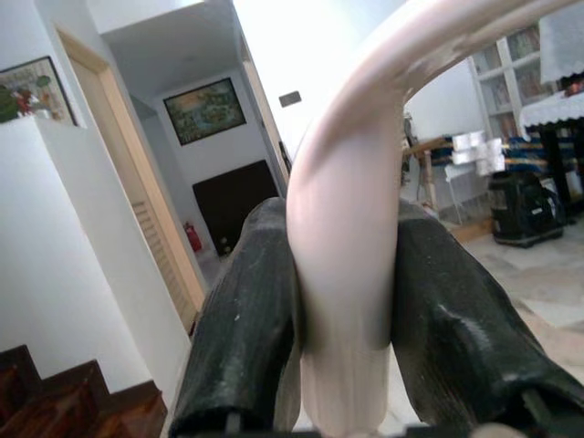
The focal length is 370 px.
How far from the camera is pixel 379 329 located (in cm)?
7.4

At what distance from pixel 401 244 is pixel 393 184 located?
12mm

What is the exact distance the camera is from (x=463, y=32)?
82mm

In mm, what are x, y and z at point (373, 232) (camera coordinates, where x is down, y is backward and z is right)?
(4, -64, 14)

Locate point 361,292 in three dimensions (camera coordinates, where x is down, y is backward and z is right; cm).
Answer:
(1.5, -6.9, 1.3)

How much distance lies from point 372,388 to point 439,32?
0.080 meters

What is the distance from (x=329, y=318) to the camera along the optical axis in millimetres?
72

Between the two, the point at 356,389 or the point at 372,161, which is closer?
the point at 372,161

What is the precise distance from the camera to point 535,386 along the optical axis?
7.2 cm

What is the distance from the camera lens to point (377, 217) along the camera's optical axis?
0.206 feet

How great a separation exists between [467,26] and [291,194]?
0.183 ft

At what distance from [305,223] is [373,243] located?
0.013m

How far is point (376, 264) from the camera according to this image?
0.067 metres

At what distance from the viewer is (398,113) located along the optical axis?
0.062 metres

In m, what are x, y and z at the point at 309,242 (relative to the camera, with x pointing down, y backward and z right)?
(0.005, -0.065, 0.003)

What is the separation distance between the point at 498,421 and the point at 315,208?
58 millimetres

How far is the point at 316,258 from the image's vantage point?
0.066 metres

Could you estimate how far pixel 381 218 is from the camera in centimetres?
6.3

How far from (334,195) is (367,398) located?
52mm
